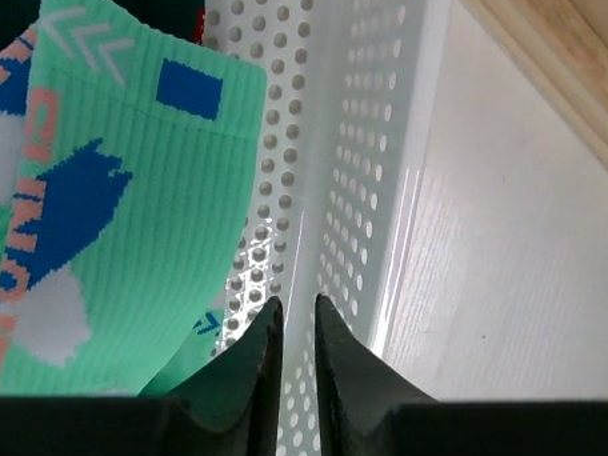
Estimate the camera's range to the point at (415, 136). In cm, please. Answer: 18.6 cm.
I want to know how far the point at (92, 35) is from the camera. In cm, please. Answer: 17.7 cm.
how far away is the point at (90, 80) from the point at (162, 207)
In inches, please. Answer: 1.9 in.
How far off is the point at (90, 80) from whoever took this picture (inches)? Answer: 7.0 in.
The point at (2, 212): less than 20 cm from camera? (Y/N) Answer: Y.
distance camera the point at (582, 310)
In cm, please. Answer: 30.8 cm.
